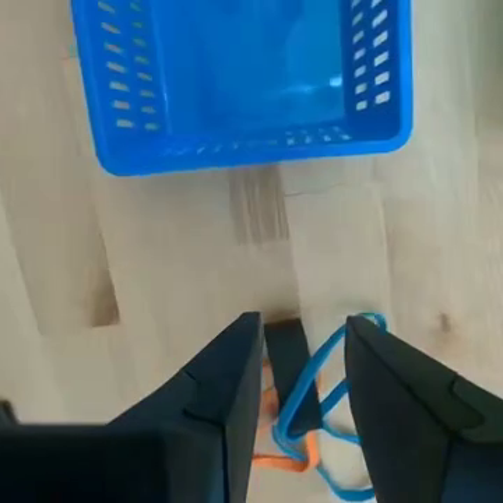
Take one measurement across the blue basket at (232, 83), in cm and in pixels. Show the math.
Real span ≈ 11.3 cm
Edge pixels: (85, 88), (411, 88)
Apparent span = 411 - 85 = 326 px
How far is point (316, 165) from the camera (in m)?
0.218
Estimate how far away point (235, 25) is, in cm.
20.5
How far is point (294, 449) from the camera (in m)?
0.247
